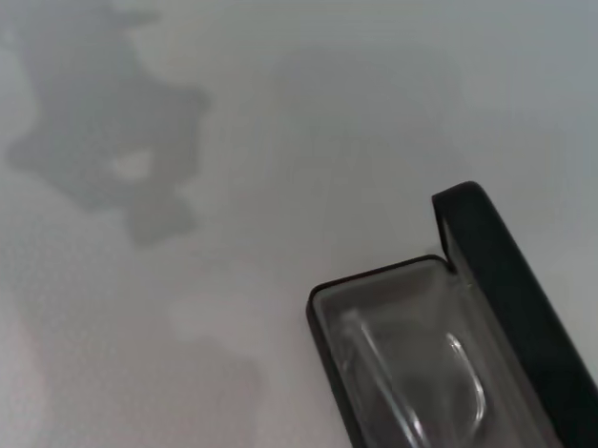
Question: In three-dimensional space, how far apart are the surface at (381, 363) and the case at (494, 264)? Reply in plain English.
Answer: A straight line from the surface at (381, 363) to the case at (494, 264) would be 75 millimeters long.

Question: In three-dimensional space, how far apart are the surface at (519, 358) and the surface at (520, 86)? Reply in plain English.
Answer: A straight line from the surface at (519, 358) to the surface at (520, 86) would be 224 millimeters long.

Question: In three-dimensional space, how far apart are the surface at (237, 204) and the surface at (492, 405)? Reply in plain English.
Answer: A straight line from the surface at (237, 204) to the surface at (492, 405) would be 147 millimeters long.

